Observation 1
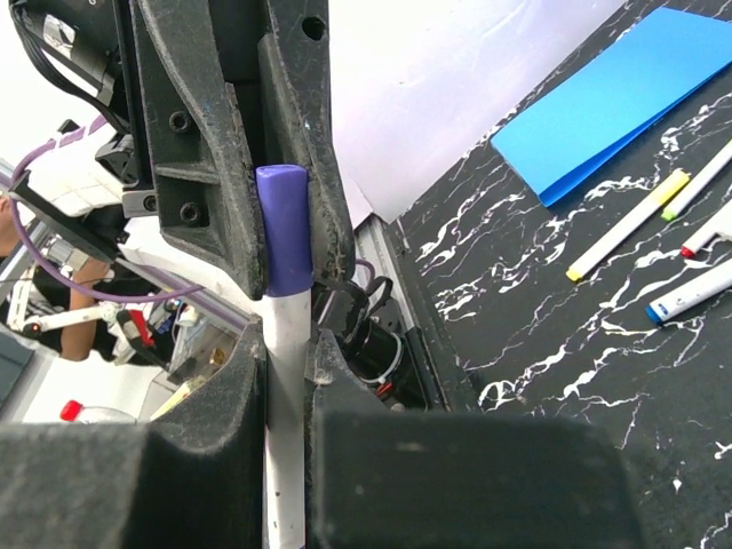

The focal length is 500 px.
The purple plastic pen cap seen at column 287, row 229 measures 0.010 metres across.
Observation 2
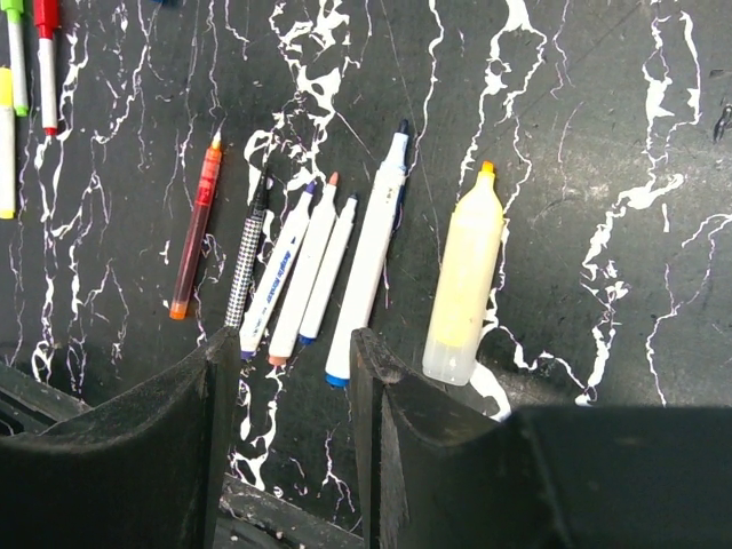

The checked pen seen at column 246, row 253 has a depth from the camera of 0.291 metres.
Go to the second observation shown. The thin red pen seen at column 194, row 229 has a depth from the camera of 0.310 metres.
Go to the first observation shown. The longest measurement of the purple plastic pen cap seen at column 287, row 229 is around 0.030 metres.
